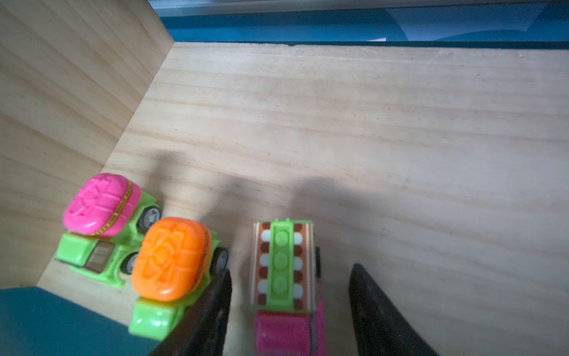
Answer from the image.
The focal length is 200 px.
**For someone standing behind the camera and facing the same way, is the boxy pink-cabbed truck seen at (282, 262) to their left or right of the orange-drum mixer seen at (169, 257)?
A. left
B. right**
B

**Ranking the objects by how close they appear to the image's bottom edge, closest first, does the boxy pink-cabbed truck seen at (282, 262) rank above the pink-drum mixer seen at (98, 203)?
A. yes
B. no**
A

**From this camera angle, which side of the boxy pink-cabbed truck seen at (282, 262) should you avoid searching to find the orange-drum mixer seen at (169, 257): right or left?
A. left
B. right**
B

